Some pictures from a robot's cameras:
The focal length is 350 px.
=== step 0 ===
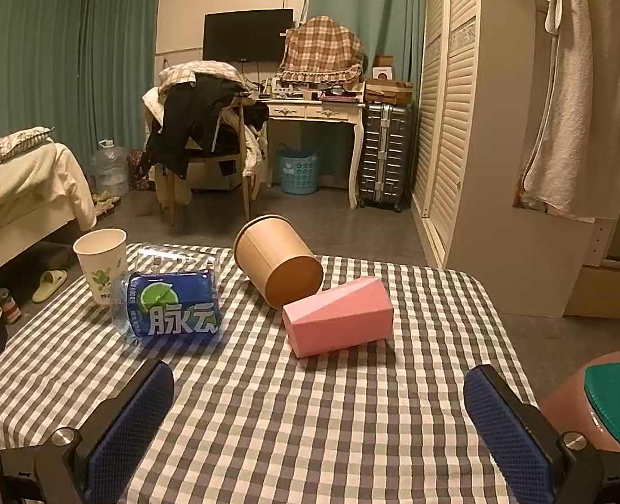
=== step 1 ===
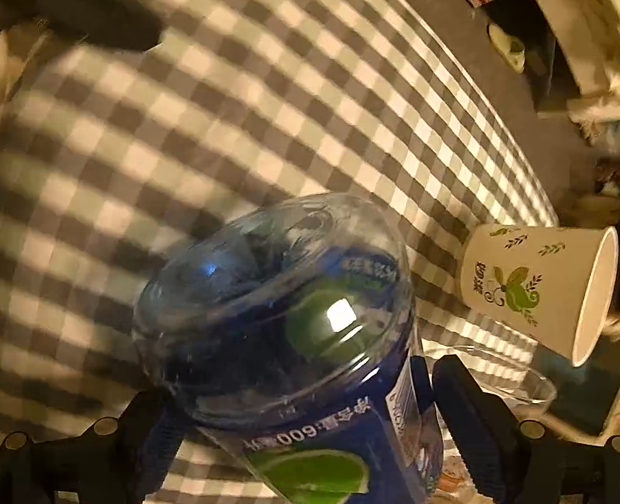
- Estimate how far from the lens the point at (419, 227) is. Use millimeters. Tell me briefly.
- About 155 mm from the camera.
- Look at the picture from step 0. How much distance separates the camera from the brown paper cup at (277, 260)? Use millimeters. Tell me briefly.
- Roughly 362 mm from the viewpoint.
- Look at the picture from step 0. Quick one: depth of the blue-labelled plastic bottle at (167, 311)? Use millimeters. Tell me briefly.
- 310 mm or so.
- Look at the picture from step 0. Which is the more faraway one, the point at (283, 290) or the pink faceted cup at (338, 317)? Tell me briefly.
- The point at (283, 290) is the more distant one.
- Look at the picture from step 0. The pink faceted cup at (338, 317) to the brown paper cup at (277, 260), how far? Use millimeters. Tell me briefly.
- Close to 94 mm.
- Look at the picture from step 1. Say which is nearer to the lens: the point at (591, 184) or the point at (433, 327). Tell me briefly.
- The point at (433, 327) is in front.
